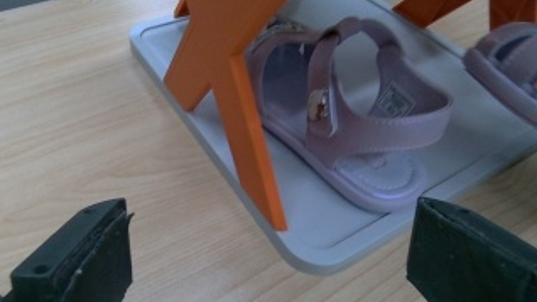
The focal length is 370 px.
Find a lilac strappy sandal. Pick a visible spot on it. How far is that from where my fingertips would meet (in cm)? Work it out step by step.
Where the fingertips would meet: at (261, 221), depth ≈ 11.4 cm
Lilac strappy sandal: at (352, 144), depth ≈ 19.2 cm
Ahead = object depth - fingertip depth = 19.2 - 11.4 = 7.8 cm
Right of the fingertips ≈ 5.4 cm
Down from the fingertips ≈ -3.6 cm
Total distance = √(ahead² + right² + down²) = √(7.8² + 5.4² + (-3.6)²) = 10.1 cm
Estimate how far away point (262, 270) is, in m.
0.195
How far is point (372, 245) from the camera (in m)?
0.197
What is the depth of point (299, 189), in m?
0.217
